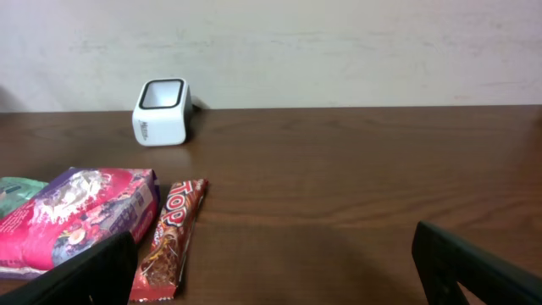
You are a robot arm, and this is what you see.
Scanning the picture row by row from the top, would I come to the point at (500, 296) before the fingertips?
No.

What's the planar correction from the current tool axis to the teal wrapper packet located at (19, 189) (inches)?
11.9in left and 4.3in down.

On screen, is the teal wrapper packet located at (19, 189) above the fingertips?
Yes.

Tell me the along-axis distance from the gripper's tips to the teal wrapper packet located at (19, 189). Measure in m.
0.207m.

